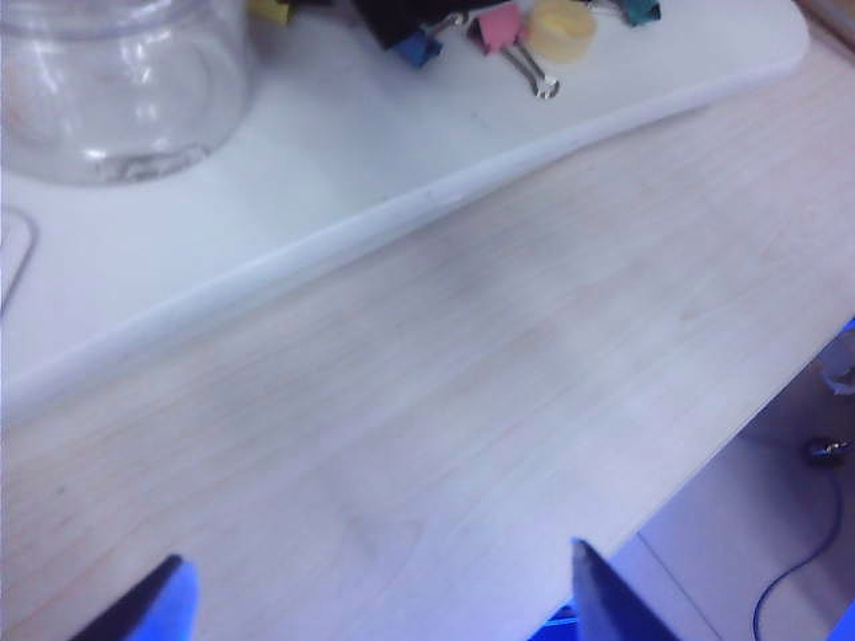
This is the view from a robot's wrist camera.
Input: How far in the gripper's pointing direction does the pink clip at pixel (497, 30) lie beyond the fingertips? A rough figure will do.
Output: The forward offset of the pink clip at pixel (497, 30) from the gripper's fingertips along the gripper's pointing direction is 10 in.
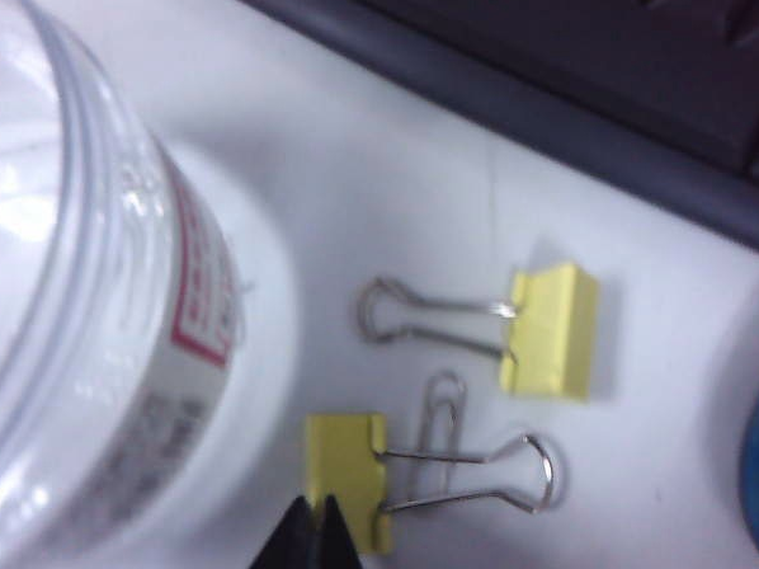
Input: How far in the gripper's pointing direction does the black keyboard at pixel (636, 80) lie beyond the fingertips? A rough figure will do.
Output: The forward offset of the black keyboard at pixel (636, 80) from the gripper's fingertips along the gripper's pointing direction is 2 in.
